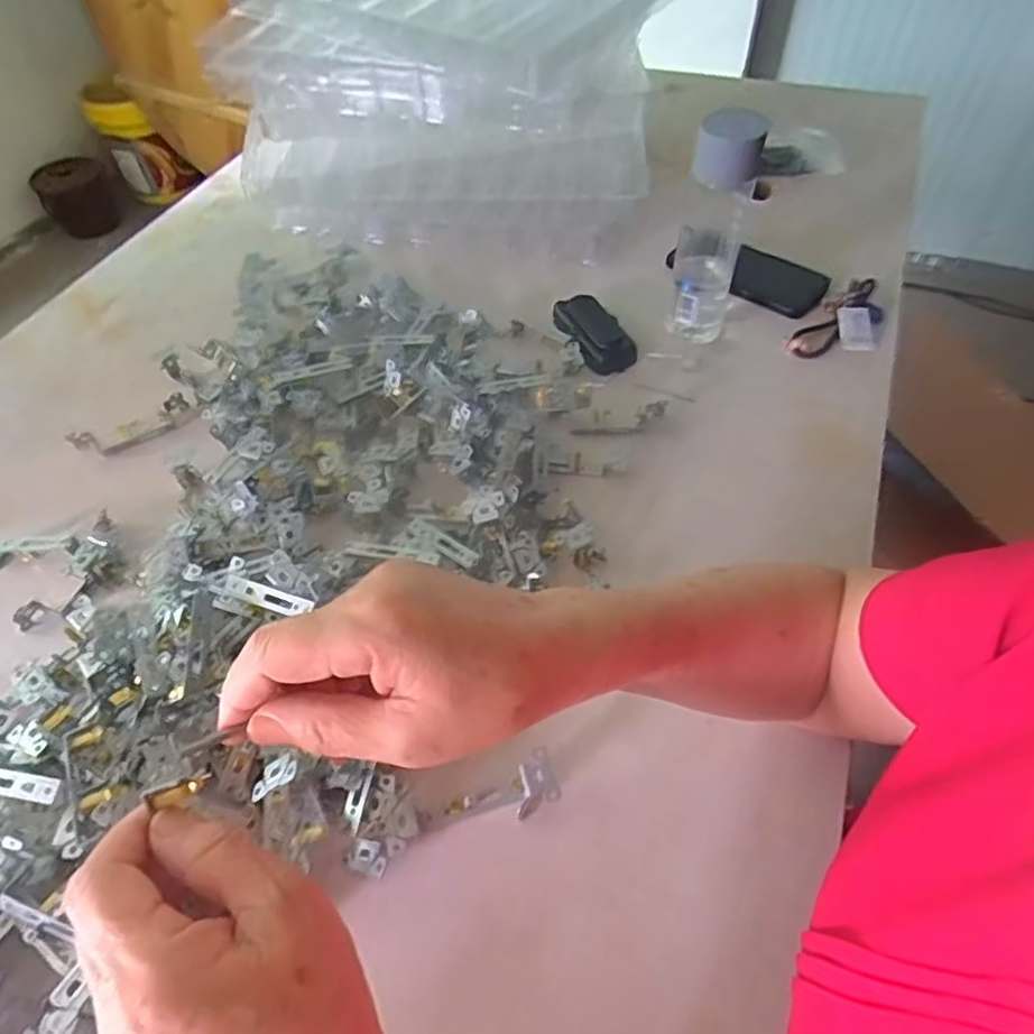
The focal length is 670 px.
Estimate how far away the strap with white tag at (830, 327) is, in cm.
68.0
